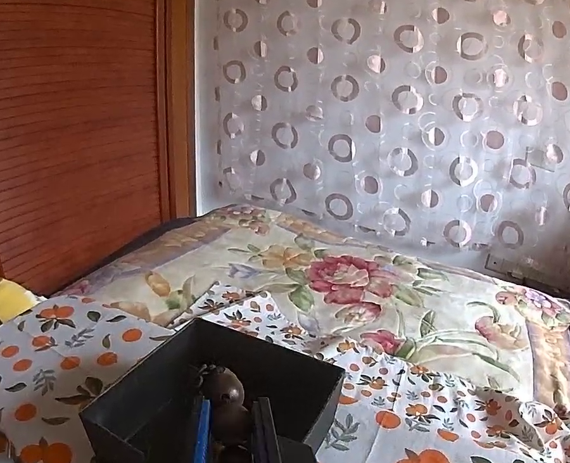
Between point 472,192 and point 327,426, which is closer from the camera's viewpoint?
point 327,426

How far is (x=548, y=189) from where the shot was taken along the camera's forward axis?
5.390 feet

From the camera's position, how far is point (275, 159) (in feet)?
7.285

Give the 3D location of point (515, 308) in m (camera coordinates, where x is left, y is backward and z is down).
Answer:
(-0.713, -1.029, 0.191)

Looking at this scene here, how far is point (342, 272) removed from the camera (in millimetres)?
1160

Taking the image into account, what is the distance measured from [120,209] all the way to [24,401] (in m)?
0.989

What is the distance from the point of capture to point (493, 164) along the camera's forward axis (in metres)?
1.752

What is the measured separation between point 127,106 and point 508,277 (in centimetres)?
191.1

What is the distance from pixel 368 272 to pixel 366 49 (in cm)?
127.1

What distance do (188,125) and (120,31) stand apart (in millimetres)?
1226

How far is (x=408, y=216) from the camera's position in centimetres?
201.7

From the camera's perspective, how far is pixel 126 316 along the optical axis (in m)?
0.396

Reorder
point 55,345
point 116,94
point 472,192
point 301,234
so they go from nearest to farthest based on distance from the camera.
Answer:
point 55,345, point 116,94, point 301,234, point 472,192

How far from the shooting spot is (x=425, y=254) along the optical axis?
2.031 m

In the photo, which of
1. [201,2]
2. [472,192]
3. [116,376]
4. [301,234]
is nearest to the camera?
[116,376]

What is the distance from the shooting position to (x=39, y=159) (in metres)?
0.855

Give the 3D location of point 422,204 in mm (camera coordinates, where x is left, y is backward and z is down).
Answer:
(-718, -1970, -162)

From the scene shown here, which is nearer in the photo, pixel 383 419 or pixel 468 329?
pixel 383 419

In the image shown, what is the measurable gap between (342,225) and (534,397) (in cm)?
156.3

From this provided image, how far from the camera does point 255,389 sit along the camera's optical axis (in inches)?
10.98

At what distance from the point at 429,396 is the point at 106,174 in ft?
3.431

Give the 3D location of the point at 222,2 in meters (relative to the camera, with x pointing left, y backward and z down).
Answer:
(0.306, -2.020, -1.388)

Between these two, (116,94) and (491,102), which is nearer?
(116,94)
